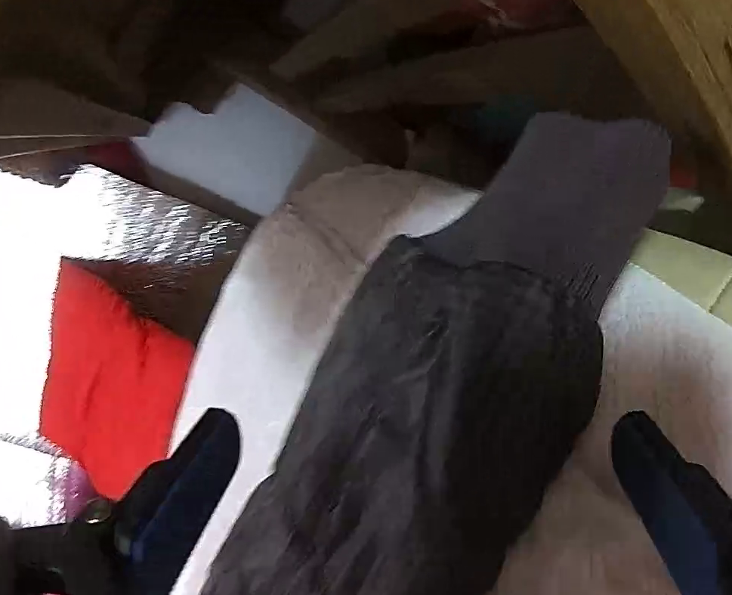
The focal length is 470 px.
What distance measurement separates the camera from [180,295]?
0.850m

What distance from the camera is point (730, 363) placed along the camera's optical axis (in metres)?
0.112

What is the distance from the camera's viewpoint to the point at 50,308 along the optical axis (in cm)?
75.6

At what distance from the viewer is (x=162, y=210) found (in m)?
0.771

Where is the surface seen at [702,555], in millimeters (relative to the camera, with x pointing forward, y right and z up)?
(60, 60, -50)

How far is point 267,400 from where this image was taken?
13.46 inches

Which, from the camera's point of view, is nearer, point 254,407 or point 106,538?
point 106,538

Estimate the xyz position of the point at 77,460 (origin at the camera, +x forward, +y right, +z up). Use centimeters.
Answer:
(75.8, -58.3, -32.4)

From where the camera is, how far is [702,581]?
5.7 centimetres

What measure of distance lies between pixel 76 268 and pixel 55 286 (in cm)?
6.9

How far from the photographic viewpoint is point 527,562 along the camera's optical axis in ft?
0.444

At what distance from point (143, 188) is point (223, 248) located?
192 mm

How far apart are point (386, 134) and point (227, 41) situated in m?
0.337

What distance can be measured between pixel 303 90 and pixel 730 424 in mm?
792

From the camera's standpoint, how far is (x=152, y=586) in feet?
0.238

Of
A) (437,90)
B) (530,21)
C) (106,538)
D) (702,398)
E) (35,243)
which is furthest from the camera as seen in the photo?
(35,243)

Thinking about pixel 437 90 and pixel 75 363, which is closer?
pixel 437 90

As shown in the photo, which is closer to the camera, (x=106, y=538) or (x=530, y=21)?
(x=106, y=538)

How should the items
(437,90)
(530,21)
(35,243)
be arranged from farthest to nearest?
(35,243) > (437,90) > (530,21)

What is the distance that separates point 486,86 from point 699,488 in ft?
1.421

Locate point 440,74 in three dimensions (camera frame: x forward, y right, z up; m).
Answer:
(0.468, 0.078, 0.247)

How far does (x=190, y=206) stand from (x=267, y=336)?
0.504 m

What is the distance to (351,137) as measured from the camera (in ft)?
2.648
